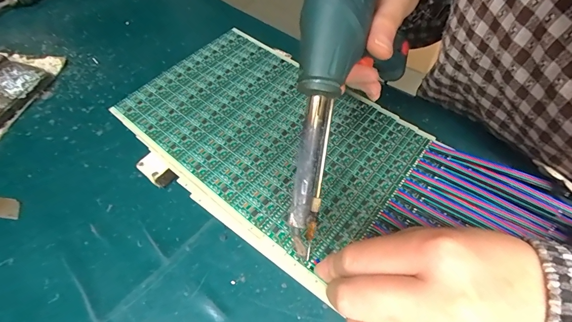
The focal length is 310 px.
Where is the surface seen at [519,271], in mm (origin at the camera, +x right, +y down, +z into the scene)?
(110, 52, 148)

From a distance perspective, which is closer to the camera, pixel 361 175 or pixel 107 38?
pixel 361 175

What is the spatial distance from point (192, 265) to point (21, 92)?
28.9 cm

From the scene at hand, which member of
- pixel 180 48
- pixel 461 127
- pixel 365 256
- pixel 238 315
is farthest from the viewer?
pixel 180 48

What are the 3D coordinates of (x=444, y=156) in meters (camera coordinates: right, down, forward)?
(0.136, -0.004, 0.267)

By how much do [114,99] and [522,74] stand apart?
382 mm

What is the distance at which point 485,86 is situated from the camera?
22.9cm

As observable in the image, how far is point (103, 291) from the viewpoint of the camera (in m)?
0.23

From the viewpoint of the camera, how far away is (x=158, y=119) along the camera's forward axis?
0.29m

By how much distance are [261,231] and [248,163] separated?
2.38 inches

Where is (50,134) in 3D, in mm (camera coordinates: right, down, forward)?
(-246, -27, 327)

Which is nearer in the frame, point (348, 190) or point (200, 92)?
point (348, 190)

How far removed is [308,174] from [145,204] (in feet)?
0.53

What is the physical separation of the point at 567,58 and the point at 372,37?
102mm

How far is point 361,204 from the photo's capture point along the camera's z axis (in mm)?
244

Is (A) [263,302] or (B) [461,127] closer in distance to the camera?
(A) [263,302]

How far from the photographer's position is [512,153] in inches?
10.59

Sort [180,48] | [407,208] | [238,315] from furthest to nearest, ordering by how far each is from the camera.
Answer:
[180,48] → [407,208] → [238,315]

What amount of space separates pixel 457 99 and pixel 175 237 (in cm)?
27.3

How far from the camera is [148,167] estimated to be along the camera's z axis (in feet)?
0.91

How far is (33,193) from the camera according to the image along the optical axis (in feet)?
0.94

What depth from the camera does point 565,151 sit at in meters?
0.19

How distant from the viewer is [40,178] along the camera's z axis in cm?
29.6
